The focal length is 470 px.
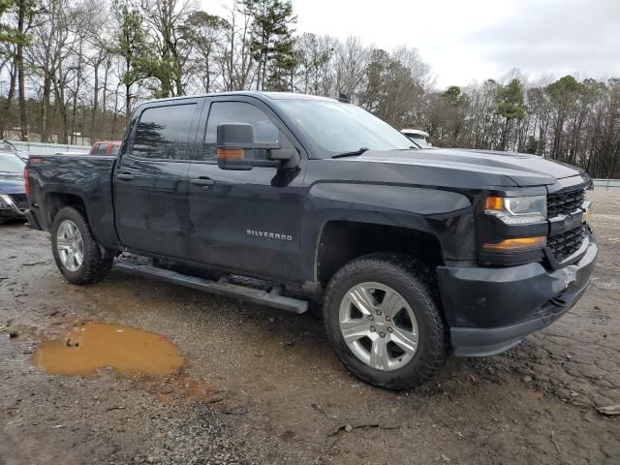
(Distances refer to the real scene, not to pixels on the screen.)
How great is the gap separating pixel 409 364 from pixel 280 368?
962mm

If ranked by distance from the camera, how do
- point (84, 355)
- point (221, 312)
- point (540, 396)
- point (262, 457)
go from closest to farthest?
point (262, 457) → point (540, 396) → point (84, 355) → point (221, 312)

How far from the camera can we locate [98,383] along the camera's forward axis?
305cm

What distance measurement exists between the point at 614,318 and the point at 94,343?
179 inches

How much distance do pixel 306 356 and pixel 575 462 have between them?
1826 millimetres

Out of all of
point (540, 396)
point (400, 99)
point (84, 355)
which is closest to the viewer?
point (540, 396)

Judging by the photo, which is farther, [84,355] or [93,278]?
[93,278]

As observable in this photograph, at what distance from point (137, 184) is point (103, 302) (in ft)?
4.28

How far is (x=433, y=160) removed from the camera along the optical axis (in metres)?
2.94

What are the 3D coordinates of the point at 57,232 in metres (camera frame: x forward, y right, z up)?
(5.18, -2.80, 0.01)

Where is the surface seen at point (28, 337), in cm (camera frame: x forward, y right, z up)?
(377, -227, -85)

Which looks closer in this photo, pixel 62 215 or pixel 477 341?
pixel 477 341

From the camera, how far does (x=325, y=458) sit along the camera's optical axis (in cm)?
234

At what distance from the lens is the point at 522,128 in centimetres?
5444

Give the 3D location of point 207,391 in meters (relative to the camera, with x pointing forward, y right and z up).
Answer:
(2.98, -0.65, -1.02)

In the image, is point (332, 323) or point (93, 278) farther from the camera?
point (93, 278)

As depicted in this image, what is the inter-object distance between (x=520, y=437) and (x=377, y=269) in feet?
3.93

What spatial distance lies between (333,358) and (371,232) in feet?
3.35

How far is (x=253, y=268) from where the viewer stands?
353 centimetres

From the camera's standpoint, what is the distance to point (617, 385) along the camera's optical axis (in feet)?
10.1

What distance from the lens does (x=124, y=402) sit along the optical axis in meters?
2.82

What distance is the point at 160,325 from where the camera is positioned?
4.09m

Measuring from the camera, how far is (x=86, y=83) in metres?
39.0
